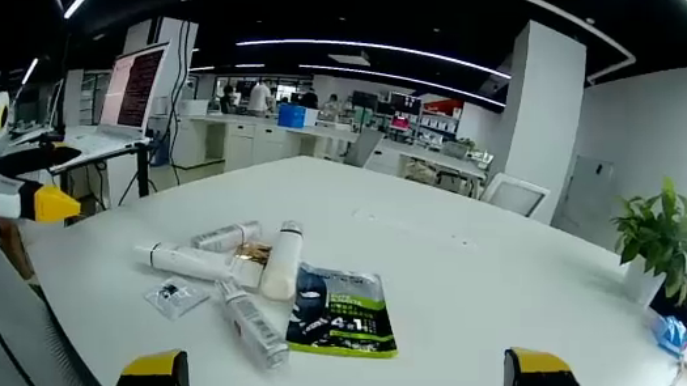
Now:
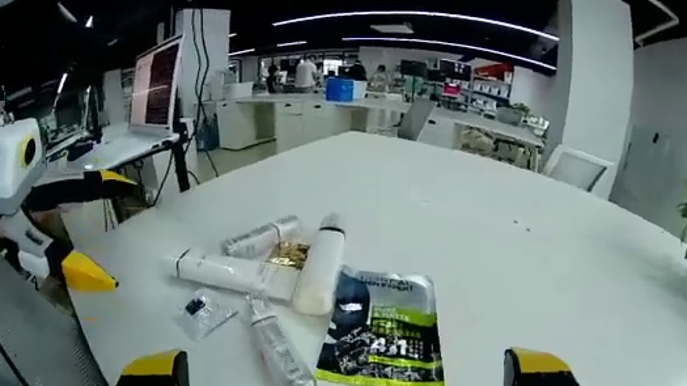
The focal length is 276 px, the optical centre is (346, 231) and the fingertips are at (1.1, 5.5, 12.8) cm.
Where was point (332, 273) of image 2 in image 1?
[295, 264]
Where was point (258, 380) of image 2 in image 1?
[233, 350]
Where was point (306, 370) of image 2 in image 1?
[280, 337]
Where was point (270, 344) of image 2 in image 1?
[245, 316]
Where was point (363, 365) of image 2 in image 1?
[325, 338]
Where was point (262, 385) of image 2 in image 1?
[237, 354]
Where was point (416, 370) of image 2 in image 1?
[372, 342]
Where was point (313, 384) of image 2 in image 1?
[286, 349]
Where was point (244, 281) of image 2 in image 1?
[213, 270]
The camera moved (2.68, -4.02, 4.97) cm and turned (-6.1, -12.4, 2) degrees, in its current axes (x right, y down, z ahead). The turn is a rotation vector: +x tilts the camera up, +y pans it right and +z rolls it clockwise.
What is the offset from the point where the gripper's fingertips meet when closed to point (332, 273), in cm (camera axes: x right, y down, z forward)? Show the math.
Match in image 1: (295, 264)
Lens distortion: small
Corrected for the turn = (295, 264) rotated by (6.1, 12.4, -2) degrees = (356, 235)
Parallax in y = 235 − 273 = -38 px
Pixels from centre = 235 − 231 = 4 px
Depth = (focal length × move down − pixels from centre × move ahead) / parallax = (276 × (-4.02) − 4 × 4.97) / (-38) = (-1109.52 − 19.88) / (-38) = -1129.4 / (-38) = 29.7 cm
Right of the camera = (x − centre x) × depth / focal length = (332 − 346) × 29.7 / 276 = -1.5 cm
Down from the camera = (y − centre y) × depth / focal length = (273 − 231) × 29.7 / 276 = 4.5 cm
From the fingertips = (right, down, depth) − fingertips = (-1.5, 4.5, 29.7) − (1.1, 5.5, 12.8) = (-2.6, -1.0, 16.9) cm
If I closed now, would that point be between the fingertips? no
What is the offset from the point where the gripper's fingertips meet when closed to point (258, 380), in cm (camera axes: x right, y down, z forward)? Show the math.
Match in image 1: (233, 350)
Lens distortion: too large to triangulate
Estimated depth ≈ 21.0 cm
Right of the camera ≈ -7.8 cm
Down from the camera ≈ 13.2 cm
From the fingertips = (right, down, depth) − fingertips = (-7.8, 13.2, 21.0) − (1.1, 5.5, 12.8) = (-8.9, 7.7, 8.2) cm
If I closed now, would that point be between the fingertips? no
